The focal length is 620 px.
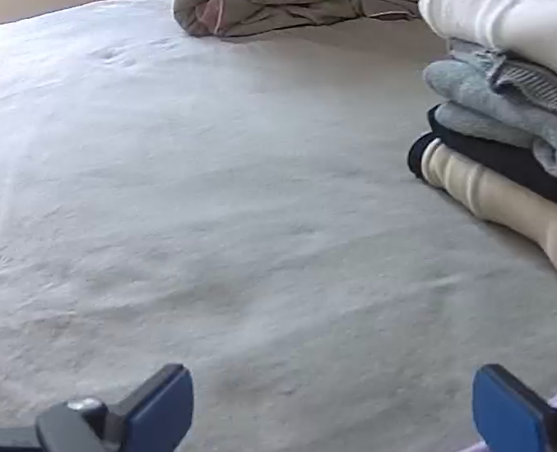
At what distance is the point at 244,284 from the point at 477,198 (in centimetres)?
14.5

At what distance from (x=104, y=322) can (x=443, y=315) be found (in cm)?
16.6

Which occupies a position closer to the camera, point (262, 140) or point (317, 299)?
point (317, 299)

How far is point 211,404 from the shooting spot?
0.809ft

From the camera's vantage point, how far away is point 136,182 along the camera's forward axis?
1.423 feet

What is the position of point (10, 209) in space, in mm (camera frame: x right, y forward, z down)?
(-194, 415, -12)

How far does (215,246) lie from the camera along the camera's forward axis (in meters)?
0.352

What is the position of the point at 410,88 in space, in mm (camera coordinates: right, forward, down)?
(125, 568, -132)

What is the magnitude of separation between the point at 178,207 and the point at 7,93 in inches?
16.28

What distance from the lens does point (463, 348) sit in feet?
0.858

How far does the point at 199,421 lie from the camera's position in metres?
0.239

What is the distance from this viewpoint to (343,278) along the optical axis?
1.036 feet

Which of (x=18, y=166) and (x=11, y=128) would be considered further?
(x=11, y=128)

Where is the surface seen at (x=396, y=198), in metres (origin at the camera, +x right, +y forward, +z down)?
(0.074, 0.384, -0.017)

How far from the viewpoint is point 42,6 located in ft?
6.822

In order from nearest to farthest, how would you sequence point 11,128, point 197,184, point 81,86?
1. point 197,184
2. point 11,128
3. point 81,86

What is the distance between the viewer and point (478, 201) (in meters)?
0.348

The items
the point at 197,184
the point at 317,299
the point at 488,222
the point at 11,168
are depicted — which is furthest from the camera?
the point at 11,168

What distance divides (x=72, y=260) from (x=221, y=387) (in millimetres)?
145

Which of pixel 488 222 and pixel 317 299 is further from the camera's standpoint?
pixel 488 222

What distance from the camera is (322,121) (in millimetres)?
505

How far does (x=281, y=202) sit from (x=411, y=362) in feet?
0.532

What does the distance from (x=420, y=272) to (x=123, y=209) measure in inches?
7.83
